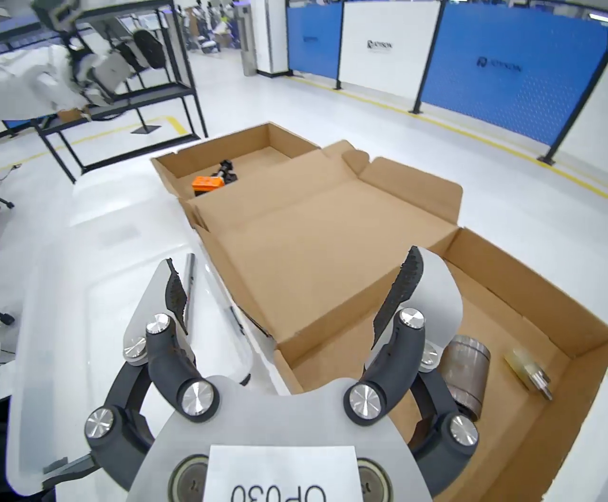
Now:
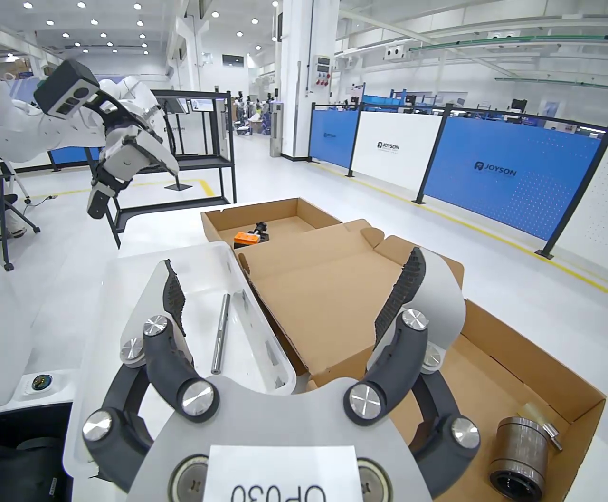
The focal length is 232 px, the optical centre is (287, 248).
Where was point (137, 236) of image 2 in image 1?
[91, 197]
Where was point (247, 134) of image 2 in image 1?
[214, 51]
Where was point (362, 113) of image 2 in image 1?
[346, 5]
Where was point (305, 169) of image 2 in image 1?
[286, 86]
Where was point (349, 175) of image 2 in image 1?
[337, 87]
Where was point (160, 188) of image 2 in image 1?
[127, 133]
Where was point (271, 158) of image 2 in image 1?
[246, 77]
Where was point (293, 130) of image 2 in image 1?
[267, 38]
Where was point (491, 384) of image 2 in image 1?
[486, 319]
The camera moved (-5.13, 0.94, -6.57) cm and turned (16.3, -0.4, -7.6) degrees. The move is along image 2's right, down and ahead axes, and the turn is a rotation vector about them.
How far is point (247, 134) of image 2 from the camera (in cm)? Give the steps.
In image 1: (214, 51)
Lens distortion: too large to triangulate
Estimated depth: about 614.6 cm
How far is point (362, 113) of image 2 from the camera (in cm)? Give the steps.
In image 1: (346, 5)
Lens distortion: too large to triangulate
Estimated depth: about 360.7 cm
